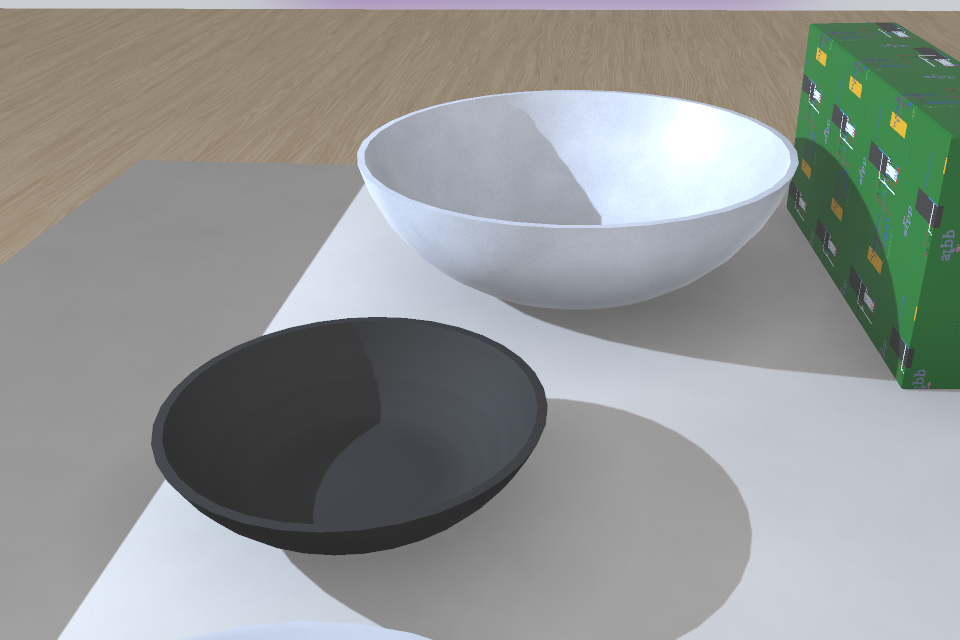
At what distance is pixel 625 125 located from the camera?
1.618 feet

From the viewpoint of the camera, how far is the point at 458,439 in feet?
1.046

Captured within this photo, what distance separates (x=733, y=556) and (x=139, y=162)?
44.3cm

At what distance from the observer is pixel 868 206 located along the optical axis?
1.258ft

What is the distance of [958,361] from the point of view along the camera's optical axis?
345 millimetres

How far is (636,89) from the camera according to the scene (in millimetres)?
3372

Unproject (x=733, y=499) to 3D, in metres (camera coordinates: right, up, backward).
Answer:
(0.075, -0.053, -0.299)

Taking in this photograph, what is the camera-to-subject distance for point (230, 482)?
29.7cm

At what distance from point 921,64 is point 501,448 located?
0.231 metres

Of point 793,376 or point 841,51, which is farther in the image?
point 841,51

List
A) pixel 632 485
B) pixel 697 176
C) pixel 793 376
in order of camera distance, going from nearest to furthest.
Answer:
1. pixel 632 485
2. pixel 793 376
3. pixel 697 176

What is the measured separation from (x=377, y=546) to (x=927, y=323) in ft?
0.665

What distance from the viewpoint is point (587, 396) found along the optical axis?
351 millimetres

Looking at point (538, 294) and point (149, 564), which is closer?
point (149, 564)

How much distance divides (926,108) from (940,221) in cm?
4.2

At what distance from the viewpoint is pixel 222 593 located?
26.8cm

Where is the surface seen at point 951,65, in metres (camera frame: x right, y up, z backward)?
(0.181, 0.098, -0.387)

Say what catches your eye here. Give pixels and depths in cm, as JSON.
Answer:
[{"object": "box", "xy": [885, 189], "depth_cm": 36.5}]
